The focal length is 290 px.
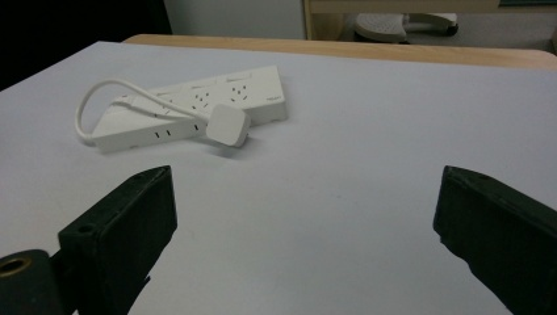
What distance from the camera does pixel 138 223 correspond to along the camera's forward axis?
0.239 ft

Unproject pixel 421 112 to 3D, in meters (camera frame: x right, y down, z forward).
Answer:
(0.146, -0.047, 0.289)

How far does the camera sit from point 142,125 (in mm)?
305

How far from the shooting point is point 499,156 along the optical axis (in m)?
0.23

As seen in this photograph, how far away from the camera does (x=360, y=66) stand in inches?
14.74

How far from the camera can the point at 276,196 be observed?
0.24 metres

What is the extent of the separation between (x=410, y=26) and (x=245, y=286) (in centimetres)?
213.6

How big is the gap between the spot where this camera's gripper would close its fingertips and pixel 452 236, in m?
0.05

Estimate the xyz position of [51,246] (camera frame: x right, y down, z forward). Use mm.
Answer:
(-188, 73, 236)

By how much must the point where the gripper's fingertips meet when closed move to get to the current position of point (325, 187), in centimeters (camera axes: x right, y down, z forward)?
(3.1, 1.6, 12.5)

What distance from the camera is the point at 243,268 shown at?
19.6 centimetres

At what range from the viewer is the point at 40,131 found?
37.8cm

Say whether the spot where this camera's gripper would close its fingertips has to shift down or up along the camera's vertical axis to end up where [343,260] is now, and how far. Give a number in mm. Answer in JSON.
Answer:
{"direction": "down", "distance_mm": 60}

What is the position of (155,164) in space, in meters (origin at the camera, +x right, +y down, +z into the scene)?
(-0.125, 0.007, 0.292)

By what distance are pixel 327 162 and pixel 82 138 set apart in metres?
0.30

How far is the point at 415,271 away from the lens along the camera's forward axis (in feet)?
0.58

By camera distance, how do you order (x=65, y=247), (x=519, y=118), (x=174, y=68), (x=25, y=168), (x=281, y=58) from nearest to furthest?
(x=65, y=247), (x=519, y=118), (x=25, y=168), (x=281, y=58), (x=174, y=68)

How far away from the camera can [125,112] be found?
0.33 meters

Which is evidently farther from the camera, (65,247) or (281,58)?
(281,58)

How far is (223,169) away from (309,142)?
87 mm

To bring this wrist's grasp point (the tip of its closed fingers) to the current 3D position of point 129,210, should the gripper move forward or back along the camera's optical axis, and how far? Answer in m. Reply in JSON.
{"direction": "back", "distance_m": 0.043}

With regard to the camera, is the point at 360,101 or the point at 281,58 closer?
the point at 360,101

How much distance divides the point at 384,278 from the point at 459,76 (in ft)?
0.86

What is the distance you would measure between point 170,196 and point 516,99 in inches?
13.37

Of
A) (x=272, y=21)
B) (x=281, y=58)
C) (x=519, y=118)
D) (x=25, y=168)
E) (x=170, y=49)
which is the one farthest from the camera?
(x=272, y=21)

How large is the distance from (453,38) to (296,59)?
1718 mm

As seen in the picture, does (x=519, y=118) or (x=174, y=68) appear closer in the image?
(x=519, y=118)
